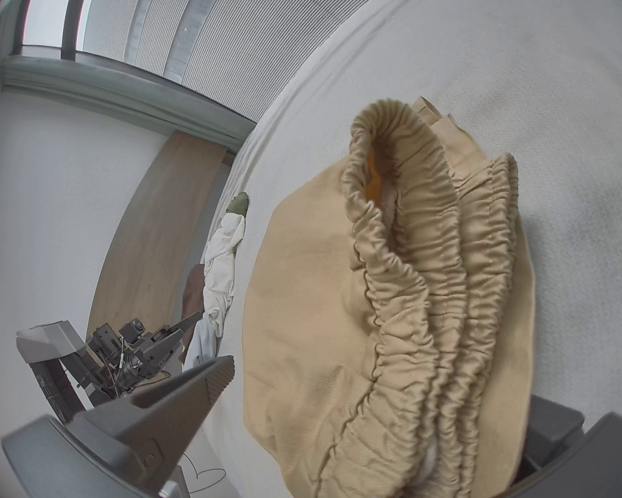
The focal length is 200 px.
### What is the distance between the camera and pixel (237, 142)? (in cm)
123.9 centimeters

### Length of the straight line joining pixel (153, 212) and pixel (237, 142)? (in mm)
686 millimeters

